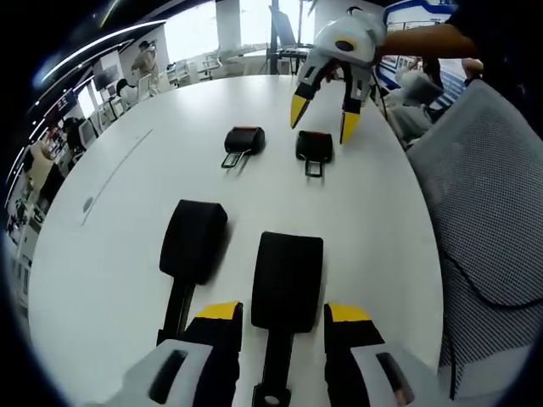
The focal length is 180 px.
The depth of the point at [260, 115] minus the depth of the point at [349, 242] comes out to five inches.
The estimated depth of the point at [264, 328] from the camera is four inches.
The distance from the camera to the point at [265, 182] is eight inches.
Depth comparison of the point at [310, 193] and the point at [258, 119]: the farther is the point at [258, 119].
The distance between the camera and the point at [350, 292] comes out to five inches.
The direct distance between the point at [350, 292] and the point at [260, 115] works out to thirteen inches.
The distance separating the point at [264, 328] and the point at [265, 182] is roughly six inches.
